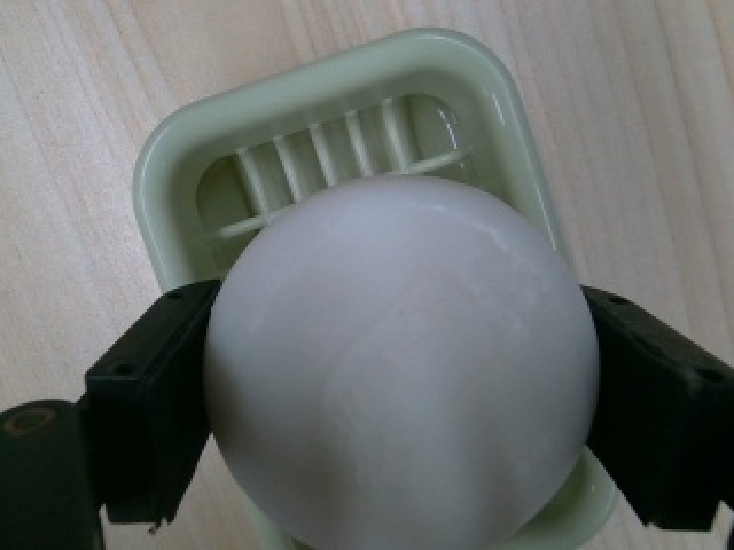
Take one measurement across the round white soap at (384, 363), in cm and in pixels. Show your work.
Actual size ≈ 6.0 cm
Edge pixels: (207, 363), (597, 363)
Size in pixels = 597 − 207 = 390 px
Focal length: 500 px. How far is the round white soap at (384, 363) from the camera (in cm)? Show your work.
Depth = focal length × actual size / size in pixels = 500 × 6.0 / 390 = 7.7 cm
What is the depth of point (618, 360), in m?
0.078
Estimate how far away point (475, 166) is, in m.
0.112
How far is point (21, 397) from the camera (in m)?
0.142
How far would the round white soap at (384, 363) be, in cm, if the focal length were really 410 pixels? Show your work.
Depth = focal length × actual size / size in pixels = 410 × 6.0 / 390 = 6.3 cm
